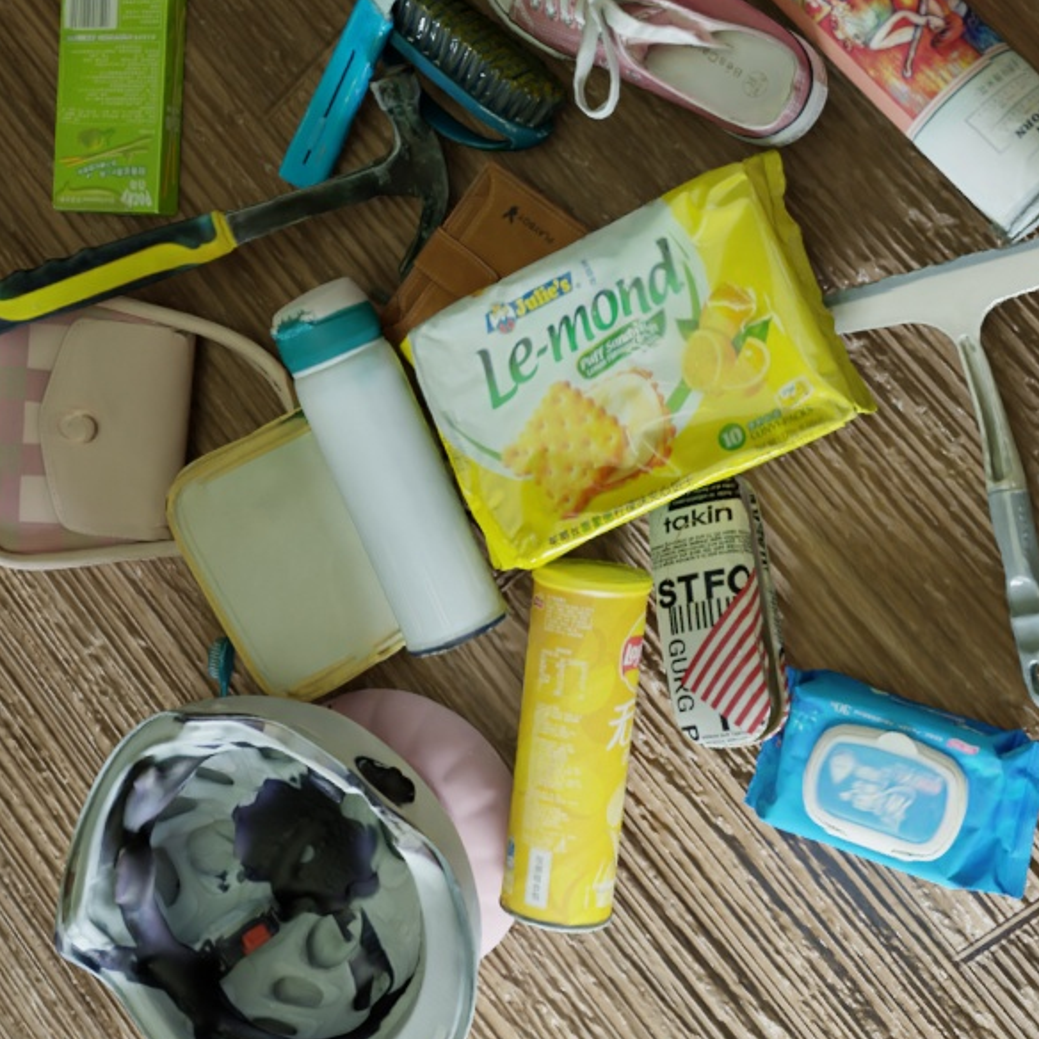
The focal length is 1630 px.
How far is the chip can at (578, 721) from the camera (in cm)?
97.3
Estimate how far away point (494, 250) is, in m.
0.973
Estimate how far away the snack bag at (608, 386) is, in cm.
92.2
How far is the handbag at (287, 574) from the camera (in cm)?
102.7
